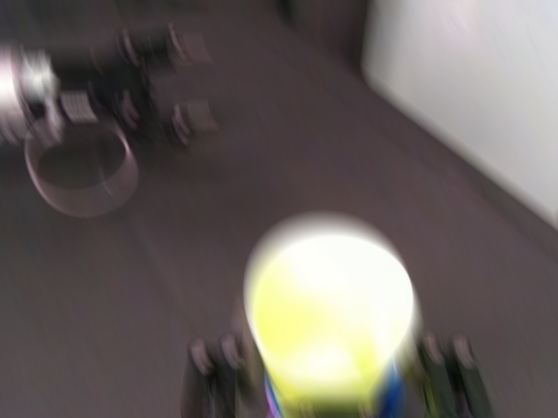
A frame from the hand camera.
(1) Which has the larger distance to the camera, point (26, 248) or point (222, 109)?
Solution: My answer is point (222, 109).
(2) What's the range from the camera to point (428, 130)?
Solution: The camera is 19.9 inches from point (428, 130).
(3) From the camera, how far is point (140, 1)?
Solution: Its depth is about 29.0 inches.
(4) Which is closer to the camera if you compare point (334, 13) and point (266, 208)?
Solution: The nearer one is point (266, 208).
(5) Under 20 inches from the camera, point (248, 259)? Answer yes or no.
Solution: yes
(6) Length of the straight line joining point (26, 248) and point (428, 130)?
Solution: That's roughly 17.1 inches.
